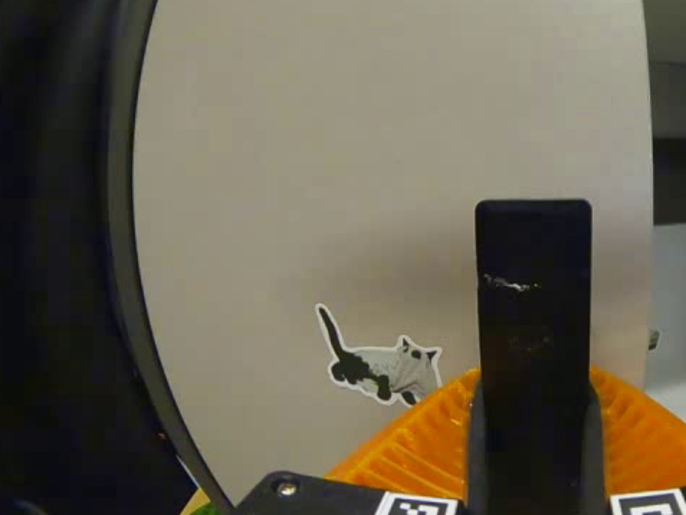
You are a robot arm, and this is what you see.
- Looking at this photo, what's the depth of point (414, 504)?
(a) 0.047 m
(b) 0.028 m
(c) 0.139 m
(d) 0.081 m
- d
- Looking at this photo, what's the depth of point (452, 141)?
(a) 0.112 m
(b) 0.164 m
(c) 0.076 m
(d) 0.241 m
- b
- Looking at this photo, what's the depth of point (643, 433)?
(a) 0.179 m
(b) 0.094 m
(c) 0.026 m
(d) 0.049 m
- b
- Looking at this photo, what's the depth of point (435, 258)?
(a) 0.173 m
(b) 0.367 m
- a
- Looking at this photo, what's the depth of point (639, 115)?
(a) 0.134 m
(b) 0.065 m
(c) 0.031 m
- a
- Looking at this photo, what's the depth of point (288, 462)?
(a) 0.229 m
(b) 0.344 m
- a
